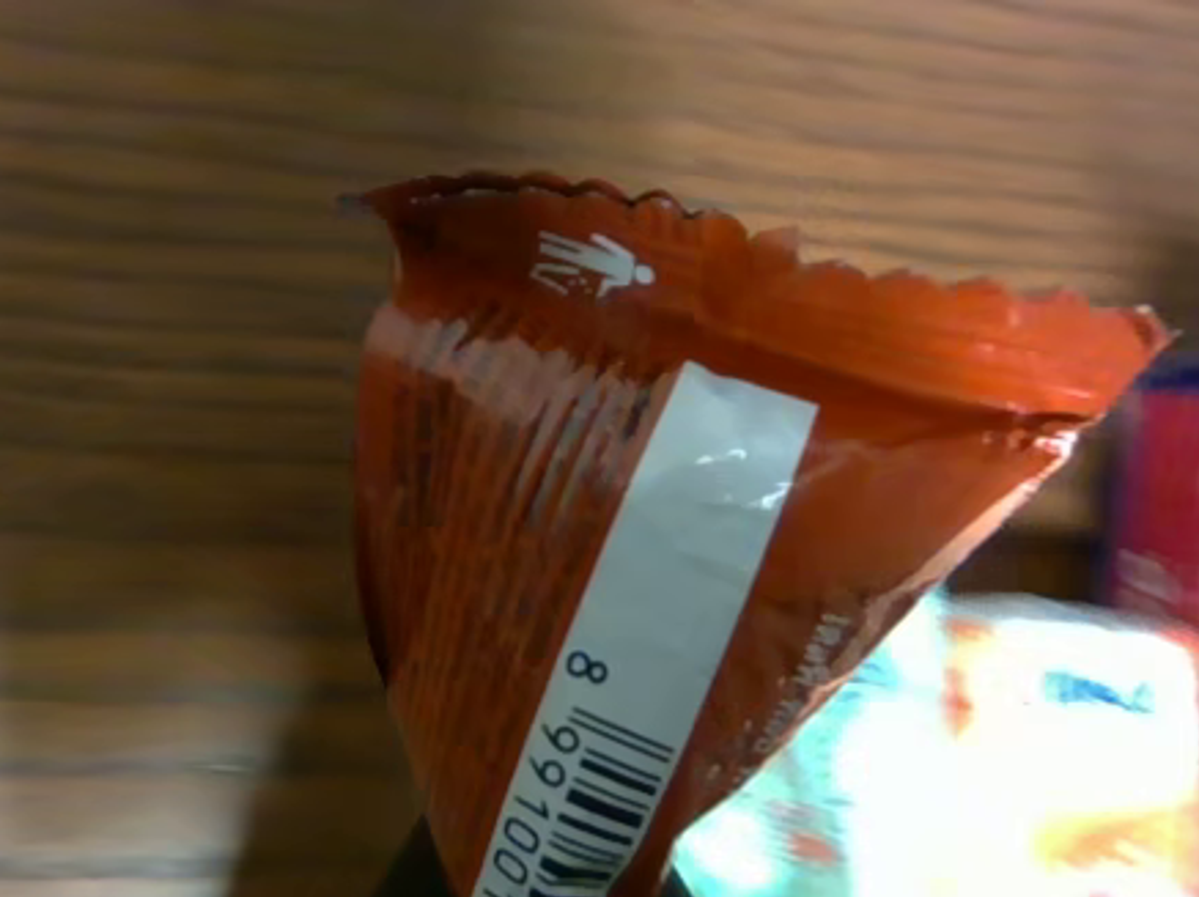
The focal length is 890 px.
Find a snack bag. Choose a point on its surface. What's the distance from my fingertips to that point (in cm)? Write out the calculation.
Where the fingertips would meet: pixel (515, 811), depth: about 9.5 cm
Snack bag: pixel (703, 437), depth: about 5.5 cm
Forward = object depth - fingertip depth = 5.5 - 9.5 = -4.0 cm
Right of the fingertips: about 1.2 cm
Down from the fingertips: about -3.7 cm
Total distance = sqrt(forward^2 + right^2 + down^2) = sqrt((-4.0)^2 + 1.2^2 + (-3.7)^2) = 5.6 cm
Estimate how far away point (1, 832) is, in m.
0.117
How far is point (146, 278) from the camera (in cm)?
12.0
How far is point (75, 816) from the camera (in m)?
0.120
